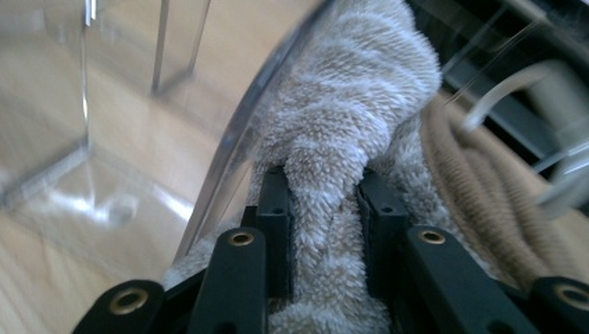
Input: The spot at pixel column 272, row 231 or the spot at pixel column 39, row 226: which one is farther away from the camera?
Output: The spot at pixel column 39, row 226
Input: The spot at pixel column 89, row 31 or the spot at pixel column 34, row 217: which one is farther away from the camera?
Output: The spot at pixel column 89, row 31
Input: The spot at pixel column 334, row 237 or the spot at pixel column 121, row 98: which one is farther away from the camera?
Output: The spot at pixel column 121, row 98
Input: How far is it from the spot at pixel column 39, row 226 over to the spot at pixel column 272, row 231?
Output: 114 millimeters
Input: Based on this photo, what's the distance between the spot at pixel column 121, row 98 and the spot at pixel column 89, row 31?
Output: 65 millimeters
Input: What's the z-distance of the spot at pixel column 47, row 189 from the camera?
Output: 135 millimeters
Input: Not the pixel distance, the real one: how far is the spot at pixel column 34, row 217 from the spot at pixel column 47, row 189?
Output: 14 millimeters
